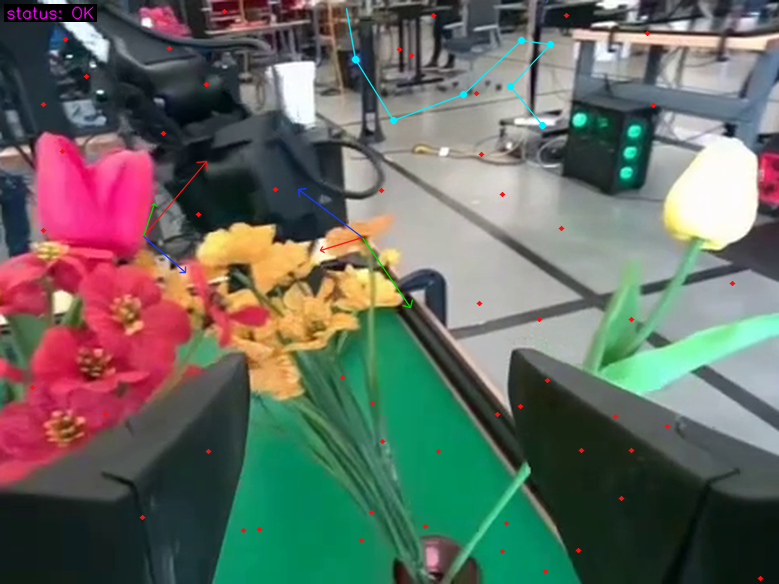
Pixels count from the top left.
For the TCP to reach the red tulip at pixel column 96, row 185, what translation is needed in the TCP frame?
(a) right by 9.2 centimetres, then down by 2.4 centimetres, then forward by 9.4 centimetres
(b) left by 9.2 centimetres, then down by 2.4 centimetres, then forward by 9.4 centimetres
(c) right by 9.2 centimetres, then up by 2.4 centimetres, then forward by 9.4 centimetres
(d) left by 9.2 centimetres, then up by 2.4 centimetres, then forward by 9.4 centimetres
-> d
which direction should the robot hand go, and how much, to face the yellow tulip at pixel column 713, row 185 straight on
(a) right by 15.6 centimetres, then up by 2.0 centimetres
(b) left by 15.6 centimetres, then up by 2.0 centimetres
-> a
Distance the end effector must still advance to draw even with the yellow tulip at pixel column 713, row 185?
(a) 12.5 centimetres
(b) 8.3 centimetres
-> a
